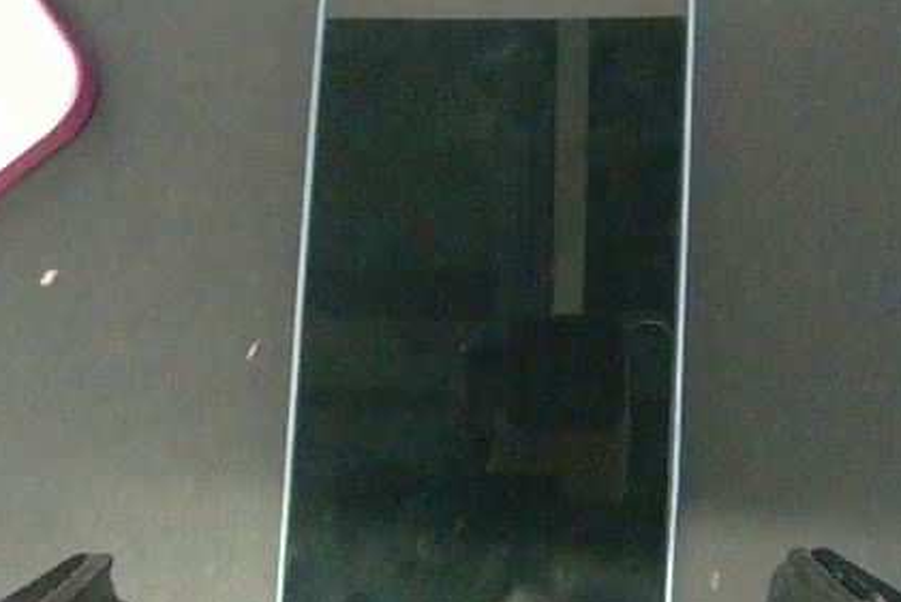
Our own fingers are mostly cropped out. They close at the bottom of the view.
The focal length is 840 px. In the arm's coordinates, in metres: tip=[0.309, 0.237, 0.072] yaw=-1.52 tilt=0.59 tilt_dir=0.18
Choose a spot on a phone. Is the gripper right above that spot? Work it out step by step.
Phone: at (484, 427)
Spot straight below the gripper: (476, 528)
Gap right in the image ≈ 0.002 m
Gap up in the image ≈ 0.019 m
Image right, in the arm's axes = (cos(yaw), sin(yaw)) = (cos(-1.52), sin(-1.52)) = (0.051, -0.999)
Image up, in the arm's axes = (-sin(yaw), cos(yaw)) = (0.999, 0.051)
Move = gap right · image right + gap up · image up = 0.002 · (0.051, -0.999) + 0.019 · (0.999, 0.051) = (0.019, -0.001) m
Goal = tip + move = (0.309, 0.237) + (0.019, -0.001) = (0.328, 0.236) m
Length of the move = √(0.019² + (-0.001)²) = 0.019 m
Lined up (within 0.02 m)? 0.019 < 0.02, so yes
